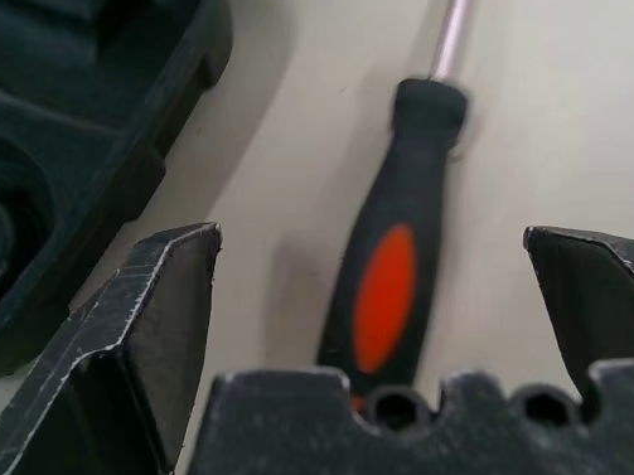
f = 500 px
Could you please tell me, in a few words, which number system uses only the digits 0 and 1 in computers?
The binary system
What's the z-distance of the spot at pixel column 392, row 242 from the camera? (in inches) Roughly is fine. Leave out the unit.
5
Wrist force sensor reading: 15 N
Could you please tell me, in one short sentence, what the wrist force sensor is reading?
The wrist force sensor is reading 15 N.
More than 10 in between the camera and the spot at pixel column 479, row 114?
No
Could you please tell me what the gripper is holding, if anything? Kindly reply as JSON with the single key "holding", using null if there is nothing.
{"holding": null}
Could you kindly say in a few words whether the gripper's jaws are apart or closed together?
Apart
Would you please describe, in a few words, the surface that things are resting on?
A plain, pale, flat surface
